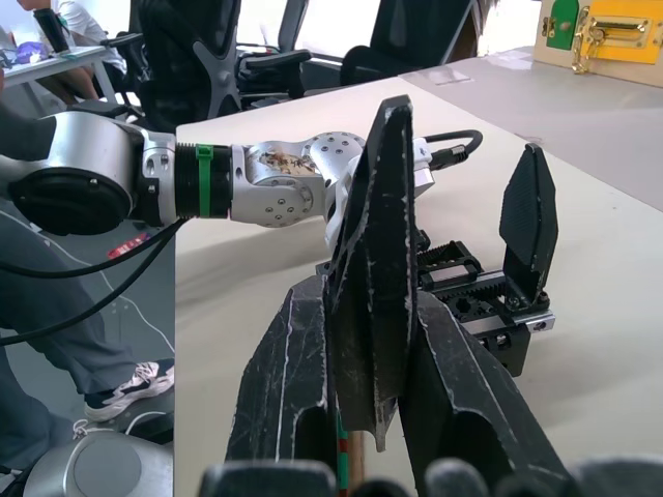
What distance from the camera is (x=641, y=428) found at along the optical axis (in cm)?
19.4

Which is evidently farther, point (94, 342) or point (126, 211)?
point (94, 342)

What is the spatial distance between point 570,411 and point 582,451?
0.02 metres

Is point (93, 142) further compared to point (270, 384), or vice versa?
point (93, 142)

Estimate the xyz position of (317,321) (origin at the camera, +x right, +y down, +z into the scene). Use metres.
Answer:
(-0.003, 0.012, 0.069)

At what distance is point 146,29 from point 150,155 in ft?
4.38

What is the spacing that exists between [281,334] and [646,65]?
671 millimetres

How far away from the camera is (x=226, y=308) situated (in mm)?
307

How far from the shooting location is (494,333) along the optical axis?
0.17m

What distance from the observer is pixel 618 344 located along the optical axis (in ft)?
0.76

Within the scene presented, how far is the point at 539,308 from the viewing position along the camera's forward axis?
17.8 centimetres

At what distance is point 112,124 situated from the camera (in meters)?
0.28

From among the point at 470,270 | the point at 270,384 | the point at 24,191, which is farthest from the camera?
the point at 24,191

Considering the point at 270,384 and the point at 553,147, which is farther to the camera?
the point at 553,147

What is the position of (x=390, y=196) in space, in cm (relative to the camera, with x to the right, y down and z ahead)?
(0.9, -0.8, 6.5)

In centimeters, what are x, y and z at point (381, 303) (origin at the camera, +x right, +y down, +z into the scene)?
(0.8, 0.9, 6.6)

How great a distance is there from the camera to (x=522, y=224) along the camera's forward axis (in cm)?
16.3

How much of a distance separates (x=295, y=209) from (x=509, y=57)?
0.63 metres

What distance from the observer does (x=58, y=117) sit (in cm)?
26.3

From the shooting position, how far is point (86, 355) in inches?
38.92

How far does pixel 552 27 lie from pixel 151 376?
1.16 m

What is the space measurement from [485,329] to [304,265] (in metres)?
0.19

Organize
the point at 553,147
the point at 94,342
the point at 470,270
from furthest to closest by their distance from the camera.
the point at 94,342
the point at 553,147
the point at 470,270
